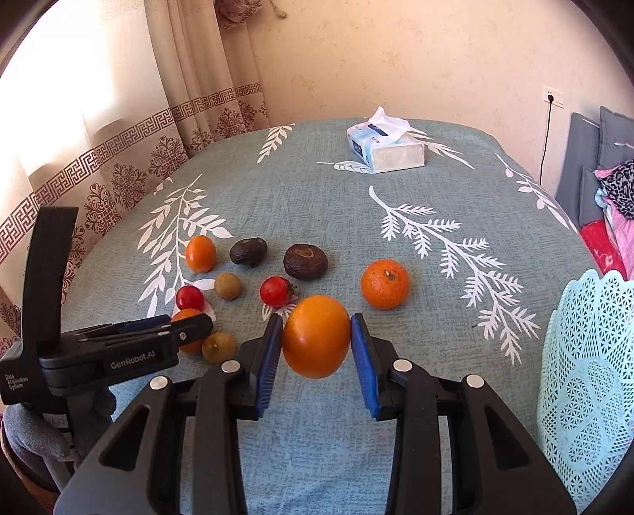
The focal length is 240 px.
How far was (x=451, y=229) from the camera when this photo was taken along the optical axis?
0.791 feet

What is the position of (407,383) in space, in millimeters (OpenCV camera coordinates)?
(29, 38, 65)

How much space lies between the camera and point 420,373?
69 millimetres

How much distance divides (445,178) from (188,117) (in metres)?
0.683

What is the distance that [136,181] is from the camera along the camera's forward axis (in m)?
0.509

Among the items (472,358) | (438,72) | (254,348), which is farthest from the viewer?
(438,72)

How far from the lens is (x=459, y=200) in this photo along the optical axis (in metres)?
0.273

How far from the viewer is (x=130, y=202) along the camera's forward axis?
493 mm

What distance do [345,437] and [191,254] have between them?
227 millimetres

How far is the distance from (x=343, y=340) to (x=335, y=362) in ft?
0.040

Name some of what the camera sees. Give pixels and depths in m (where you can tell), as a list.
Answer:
- pale blue lace basket (586, 380)
- tablecloth (317, 435): 0.127 m
- tissue pack (386, 146): 0.319 m
- smooth orange (316, 336): 0.110 m

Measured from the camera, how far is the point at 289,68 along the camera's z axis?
2.869ft

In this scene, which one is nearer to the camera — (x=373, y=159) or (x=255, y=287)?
(x=255, y=287)

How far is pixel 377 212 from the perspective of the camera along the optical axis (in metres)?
0.280

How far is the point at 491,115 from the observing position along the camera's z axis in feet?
2.596

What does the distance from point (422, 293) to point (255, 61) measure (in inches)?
48.97

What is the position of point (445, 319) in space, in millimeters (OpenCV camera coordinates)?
(104, 48, 170)

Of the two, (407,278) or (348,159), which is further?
(348,159)
